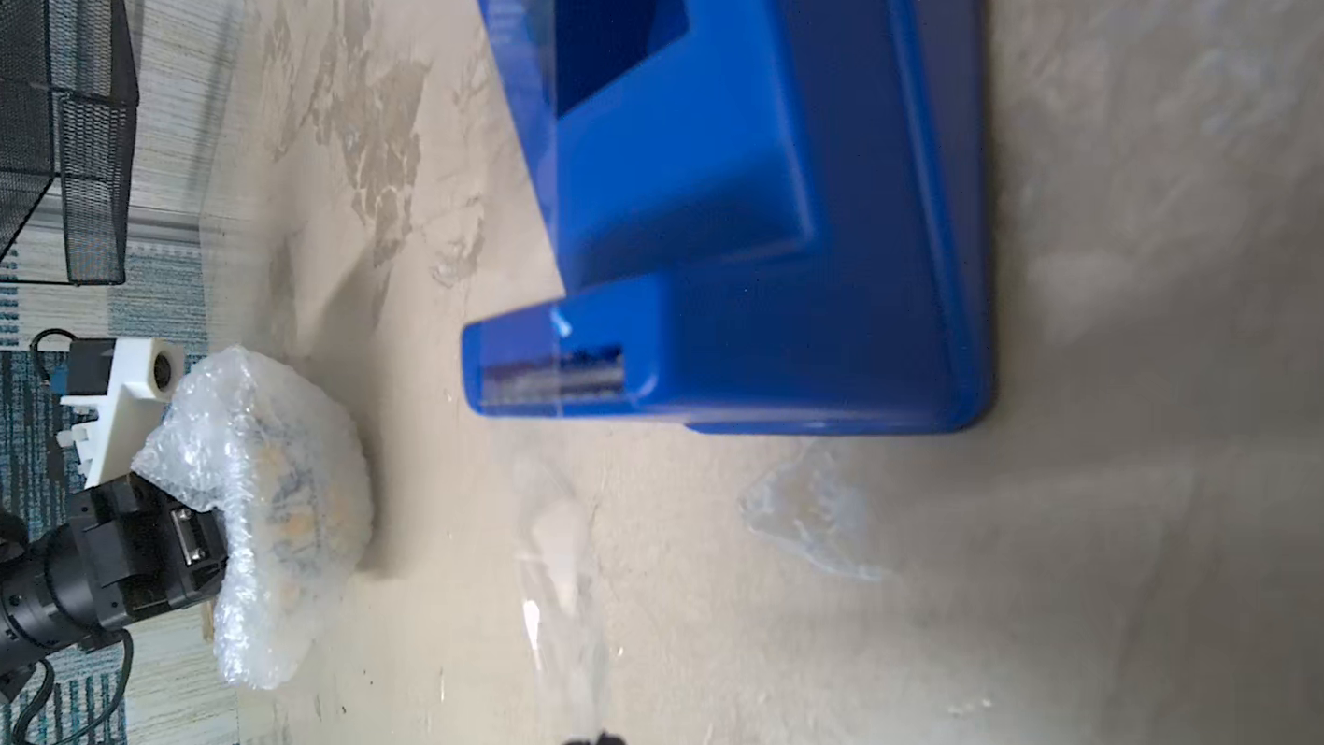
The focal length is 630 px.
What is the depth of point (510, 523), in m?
0.220
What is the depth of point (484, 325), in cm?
9.1
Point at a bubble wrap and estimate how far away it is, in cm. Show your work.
Pixel: (256, 451)
Edge pixels: (205, 358), (322, 630)
Span in pixels = √((322 − 205)² + (630 − 358)²) = 296 px
Actual span ≈ 12.1 cm
Distance = focal length × actual span ÷ span in pixels = 630 × 12.1 ÷ 296 = 25.8 cm
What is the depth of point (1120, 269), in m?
0.087
